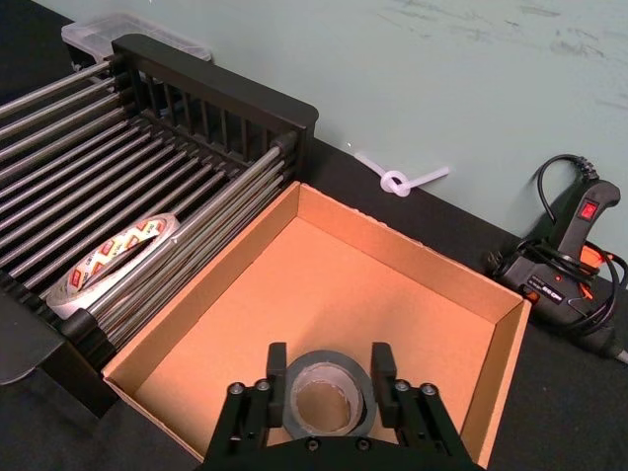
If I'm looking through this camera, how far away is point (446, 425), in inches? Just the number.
5.6
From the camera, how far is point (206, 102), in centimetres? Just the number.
33.9
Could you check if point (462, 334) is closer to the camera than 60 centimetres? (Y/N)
Y
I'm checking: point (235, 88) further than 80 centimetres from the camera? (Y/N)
N
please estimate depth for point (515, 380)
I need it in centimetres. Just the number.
27.2
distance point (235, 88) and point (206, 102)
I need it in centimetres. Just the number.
3.2
